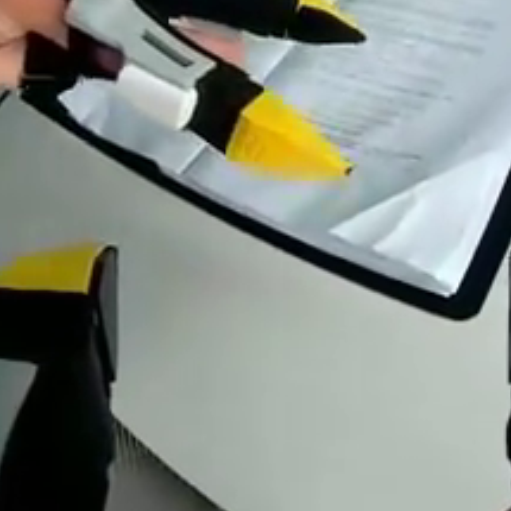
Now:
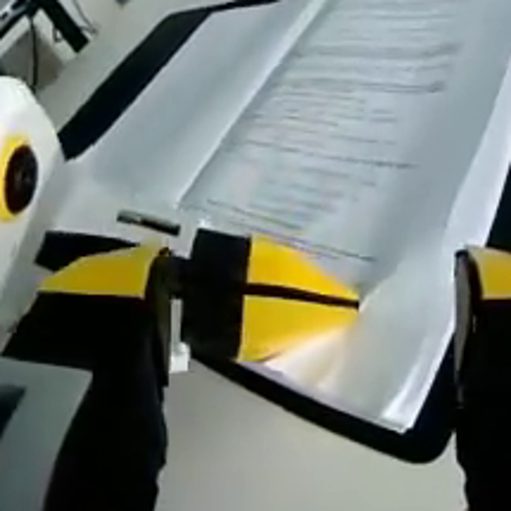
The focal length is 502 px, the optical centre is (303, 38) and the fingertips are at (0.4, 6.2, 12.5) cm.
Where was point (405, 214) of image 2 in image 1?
[450, 135]
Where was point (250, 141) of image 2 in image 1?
[311, 63]
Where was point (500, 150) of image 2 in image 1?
out of view
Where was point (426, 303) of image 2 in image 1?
[470, 205]
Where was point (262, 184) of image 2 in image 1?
[323, 99]
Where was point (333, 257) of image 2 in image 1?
[388, 157]
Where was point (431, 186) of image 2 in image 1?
[471, 119]
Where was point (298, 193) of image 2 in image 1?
[356, 110]
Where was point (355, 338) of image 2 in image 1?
[410, 220]
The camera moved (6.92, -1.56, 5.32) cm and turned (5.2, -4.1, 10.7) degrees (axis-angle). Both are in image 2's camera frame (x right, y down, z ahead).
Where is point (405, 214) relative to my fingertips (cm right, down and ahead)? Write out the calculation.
Same point in image 1: (450, 135)
Lens distortion: noticeable, but triangulation still works here
With the camera's turn undone = (450, 135) rotated by (-5.2, 4.1, -10.7) degrees = (514, 152)
Parallax in x = 514 - 405 = 109 px
Pixels from centre = 514 - 303 = 211 px
Depth = (focal length × move right - pixels from centre × move ahead) / parallax = (502 × 6.92 - 211 × 5.32) / 109 = (3473.84 - 1122.52) / 109 = 2351.32 / 109 = 21.6 cm
Right of the camera ≈ 4.6 cm
Down from the camera ≈ 8.0 cm
Offset = (right, down, depth) - fingertips = (4.6, 8.0, 21.6) - (0.4, 6.2, 12.5) = (4.2, 1.8, 9.1) cm
Would the fingertips close on that exact spot? no
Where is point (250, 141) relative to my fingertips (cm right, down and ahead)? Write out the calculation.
Same point in image 1: (311, 63)
Lens distortion: small
With the camera's turn undone = (311, 63) rotated by (-5.2, 4.1, -10.7) degrees = (356, 104)
Parallax in x = 356 - 250 = 106 px
Pixels from centre = 356 - 303 = 53 px
Depth = (focal length × move right - pixels from centre × move ahead) / parallax = (502 × 6.92 - 53 × 5.32) / 106 = (3473.84 - 281.96) / 106 = 3191.88 / 106 = 30.1 cm
Right of the camera = (x - centre x) × depth / focal length = (250 - 303) × 30.1 / 502 = -3.2 cm
Down from the camera = (y - centre y) × depth / focal length = (141 - 38) × 30.1 / 502 = 6.2 cm
Offset = (right, down, depth) - fingertips = (-3.2, 6.2, 30.1) - (0.4, 6.2, 12.5) = (-3.6, 0.0, 17.6) cm
Would the fingertips close on that exact spot? no
